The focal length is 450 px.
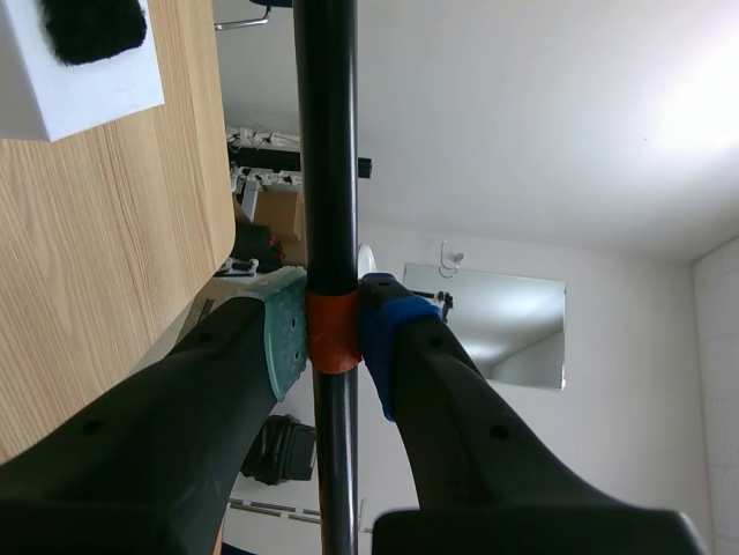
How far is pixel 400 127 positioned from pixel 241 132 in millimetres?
626

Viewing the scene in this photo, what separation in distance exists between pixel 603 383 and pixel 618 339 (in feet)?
0.835

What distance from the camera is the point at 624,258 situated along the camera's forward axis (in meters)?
2.530

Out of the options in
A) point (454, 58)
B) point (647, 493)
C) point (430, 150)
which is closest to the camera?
point (454, 58)

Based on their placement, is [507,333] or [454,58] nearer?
[454,58]

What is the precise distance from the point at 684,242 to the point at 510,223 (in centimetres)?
87.6

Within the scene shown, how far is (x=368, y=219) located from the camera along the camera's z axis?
8.738 ft

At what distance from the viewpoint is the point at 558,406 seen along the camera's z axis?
2.335m

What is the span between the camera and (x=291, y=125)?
192.8 centimetres

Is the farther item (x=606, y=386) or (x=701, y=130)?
(x=606, y=386)

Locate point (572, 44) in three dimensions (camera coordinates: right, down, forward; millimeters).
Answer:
(578, -682, 1321)

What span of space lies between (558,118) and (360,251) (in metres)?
1.031

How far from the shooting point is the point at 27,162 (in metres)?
0.302

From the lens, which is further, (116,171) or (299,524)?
(299,524)

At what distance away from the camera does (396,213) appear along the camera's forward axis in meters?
2.526

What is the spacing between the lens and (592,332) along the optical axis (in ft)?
7.968

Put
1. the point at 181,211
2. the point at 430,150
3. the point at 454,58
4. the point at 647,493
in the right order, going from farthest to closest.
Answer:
the point at 647,493 > the point at 430,150 > the point at 454,58 > the point at 181,211

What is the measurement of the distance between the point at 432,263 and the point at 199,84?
2175 millimetres

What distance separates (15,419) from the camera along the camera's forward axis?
0.319m

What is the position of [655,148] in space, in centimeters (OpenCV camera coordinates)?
(104.8, -47.6, 168.1)

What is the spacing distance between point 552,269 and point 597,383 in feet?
2.124

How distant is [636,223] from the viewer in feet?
7.215

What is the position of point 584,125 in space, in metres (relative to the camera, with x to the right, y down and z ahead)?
(0.757, -0.544, 1.631)
